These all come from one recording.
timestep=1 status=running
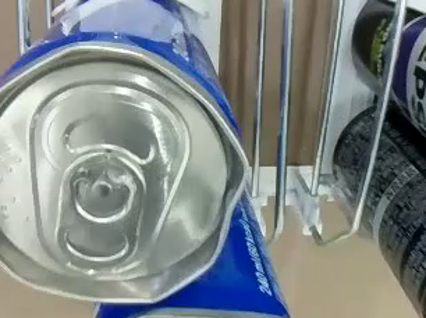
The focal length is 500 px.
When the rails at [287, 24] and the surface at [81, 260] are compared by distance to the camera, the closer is the surface at [81, 260].
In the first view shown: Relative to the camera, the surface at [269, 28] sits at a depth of 0.22 m.
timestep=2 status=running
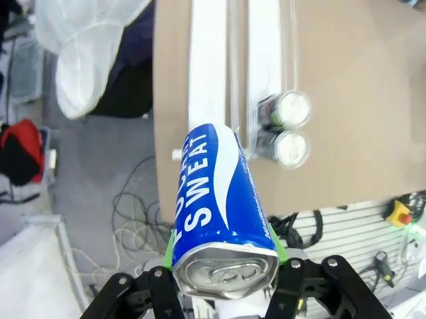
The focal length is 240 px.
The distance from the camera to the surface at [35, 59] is 1.08 m.
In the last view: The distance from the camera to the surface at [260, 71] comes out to 0.45 m.
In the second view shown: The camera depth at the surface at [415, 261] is 0.75 m.
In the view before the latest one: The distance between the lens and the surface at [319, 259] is 0.28 m.
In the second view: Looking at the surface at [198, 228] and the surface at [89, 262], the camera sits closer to the surface at [198, 228].
